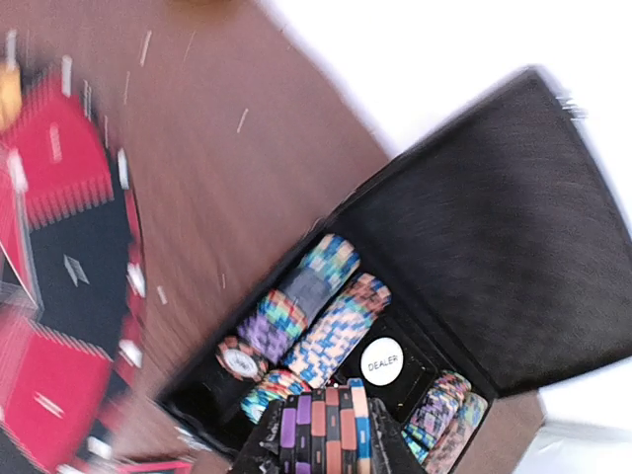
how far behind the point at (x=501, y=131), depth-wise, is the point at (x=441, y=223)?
6.0cm.
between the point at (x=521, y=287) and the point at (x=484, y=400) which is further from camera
The point at (x=484, y=400).
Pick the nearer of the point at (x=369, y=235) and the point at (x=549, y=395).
The point at (x=369, y=235).
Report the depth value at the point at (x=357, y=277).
27.9cm.
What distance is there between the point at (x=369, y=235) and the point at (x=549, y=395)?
42.9cm.
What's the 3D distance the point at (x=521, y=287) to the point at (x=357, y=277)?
14.3cm.
